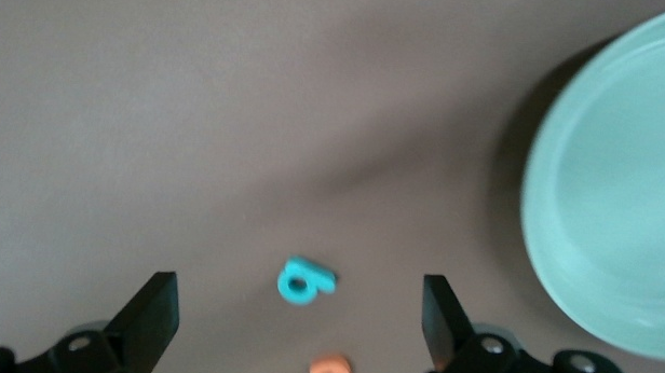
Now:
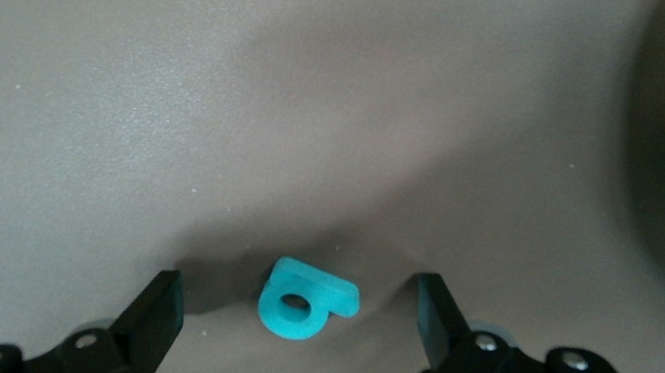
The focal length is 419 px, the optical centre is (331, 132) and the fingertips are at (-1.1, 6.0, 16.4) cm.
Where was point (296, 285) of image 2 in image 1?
[299, 272]
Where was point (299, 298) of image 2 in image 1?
[301, 279]
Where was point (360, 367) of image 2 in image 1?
[334, 320]
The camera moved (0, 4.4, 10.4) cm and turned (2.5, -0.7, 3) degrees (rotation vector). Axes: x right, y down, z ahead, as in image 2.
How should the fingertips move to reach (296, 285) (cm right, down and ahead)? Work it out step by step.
Same point in image 1: (299, 272)
Lens distortion: small, but the shift is too small to rely on once the turn is undone
Estimated depth ≈ 13.7 cm
Right of the camera = (x − centre x) × depth ÷ focal length = (296 − 331) × 13.7 ÷ 419 = -1.1 cm
Down from the camera = (y − centre y) × depth ÷ focal length = (285 − 132) × 13.7 ÷ 419 = 5.0 cm
From the fingertips = (right, down, depth) − fingertips = (-1.1, 5.0, 13.7) − (-1.1, 6.0, 16.4) = (0.0, -1.0, -2.7) cm
Between the fingers? maybe
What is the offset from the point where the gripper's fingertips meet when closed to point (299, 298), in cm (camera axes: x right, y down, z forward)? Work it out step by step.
Same point in image 1: (301, 279)
Lens distortion: small, but the shift is too small to rely on once the turn is undone
Estimated depth ≈ 14.6 cm
Right of the camera = (x − centre x) × depth ÷ focal length = (299 − 331) × 14.6 ÷ 419 = -1.1 cm
Down from the camera = (y − centre y) × depth ÷ focal length = (298 − 132) × 14.6 ÷ 419 = 5.8 cm
From the fingertips = (right, down, depth) − fingertips = (-1.1, 5.8, 14.6) − (-1.1, 6.0, 16.4) = (0.0, -0.2, -1.8) cm
Between the fingers? yes
